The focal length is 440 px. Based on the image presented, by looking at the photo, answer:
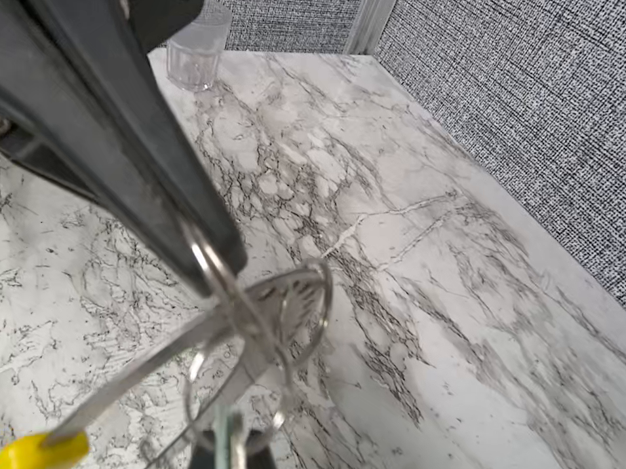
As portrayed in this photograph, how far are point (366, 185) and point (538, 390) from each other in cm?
25.2

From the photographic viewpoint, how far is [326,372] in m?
0.362

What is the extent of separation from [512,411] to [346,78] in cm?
50.1

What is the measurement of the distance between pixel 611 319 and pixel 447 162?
24.4 cm

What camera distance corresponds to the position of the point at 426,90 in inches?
30.43

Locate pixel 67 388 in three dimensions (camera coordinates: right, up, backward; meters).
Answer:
(-0.167, -0.097, -0.279)

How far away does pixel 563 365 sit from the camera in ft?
1.505

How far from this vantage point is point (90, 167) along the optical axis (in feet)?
0.193

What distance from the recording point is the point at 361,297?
427 millimetres

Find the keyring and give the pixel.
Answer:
(132, 366)

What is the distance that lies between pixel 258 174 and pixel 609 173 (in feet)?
1.366

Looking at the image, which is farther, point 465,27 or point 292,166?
point 465,27

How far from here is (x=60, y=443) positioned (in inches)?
3.18

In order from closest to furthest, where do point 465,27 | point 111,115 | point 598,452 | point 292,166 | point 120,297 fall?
1. point 111,115
2. point 120,297
3. point 598,452
4. point 292,166
5. point 465,27

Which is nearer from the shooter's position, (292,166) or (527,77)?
(292,166)

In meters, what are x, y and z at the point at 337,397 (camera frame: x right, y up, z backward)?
(0.015, -0.115, -0.351)

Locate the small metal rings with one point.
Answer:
[318, 318]

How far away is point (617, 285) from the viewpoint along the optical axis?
58.8cm

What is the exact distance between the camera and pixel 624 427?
43.5 centimetres
